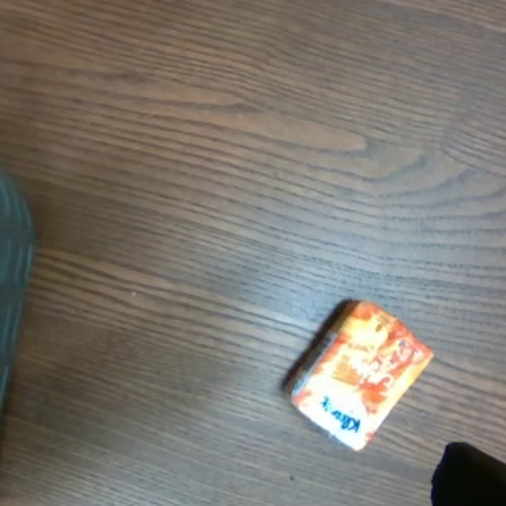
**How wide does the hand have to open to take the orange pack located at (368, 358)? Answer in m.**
Maybe 0.055 meters.

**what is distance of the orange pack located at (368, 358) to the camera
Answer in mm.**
About 303 millimeters from the camera.

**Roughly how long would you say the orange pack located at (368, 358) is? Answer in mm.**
It comes to about 78 millimeters.

